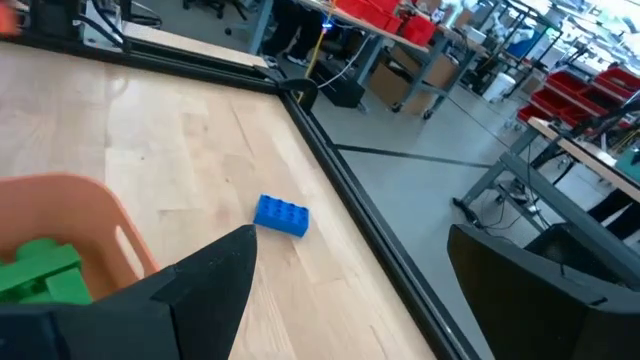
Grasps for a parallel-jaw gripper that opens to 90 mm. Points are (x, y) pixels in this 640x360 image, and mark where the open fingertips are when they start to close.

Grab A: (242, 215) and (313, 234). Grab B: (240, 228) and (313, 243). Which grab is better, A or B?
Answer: A

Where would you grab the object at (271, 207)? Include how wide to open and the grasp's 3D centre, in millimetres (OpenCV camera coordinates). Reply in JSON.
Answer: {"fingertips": [[281, 243], [290, 201]], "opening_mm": 75, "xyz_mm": [-42, 49, 396]}

